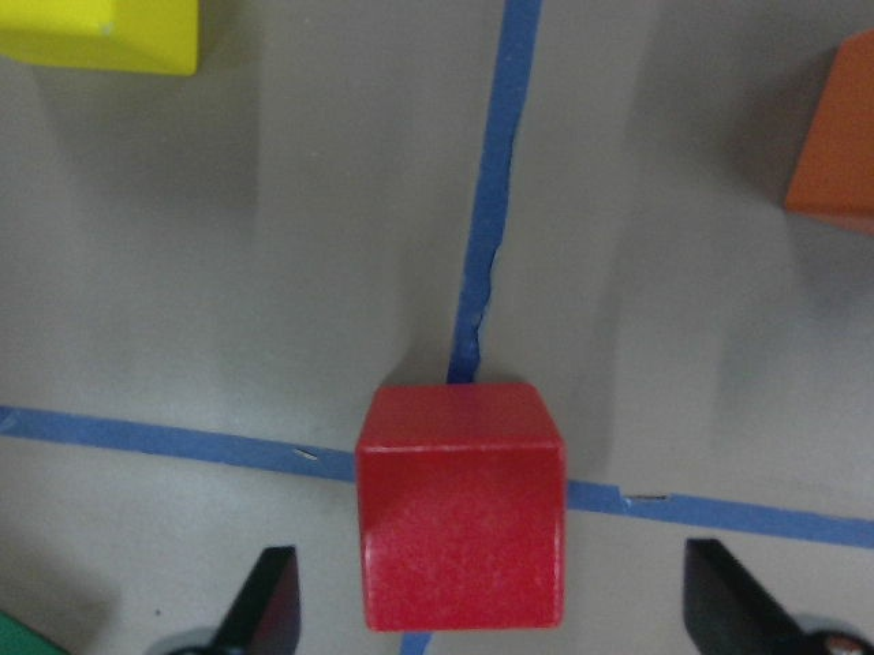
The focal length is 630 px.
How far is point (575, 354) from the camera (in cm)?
19.0
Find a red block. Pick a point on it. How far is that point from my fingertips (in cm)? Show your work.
Where the fingertips would meet: pixel (487, 560), depth ≈ 16.0 cm
Red block: pixel (462, 476), depth ≈ 14.6 cm
Ahead = object depth - fingertip depth = 14.6 - 16.0 = -1.4 cm
Right of the fingertips ≈ -0.7 cm
Down from the fingertips ≈ -2.5 cm
Straight-line distance = √(ahead² + right² + down²) = √((-1.4)² + (-0.7)² + (-2.5)²) = 2.9 cm
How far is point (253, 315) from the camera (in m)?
0.187
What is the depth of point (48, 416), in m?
0.193
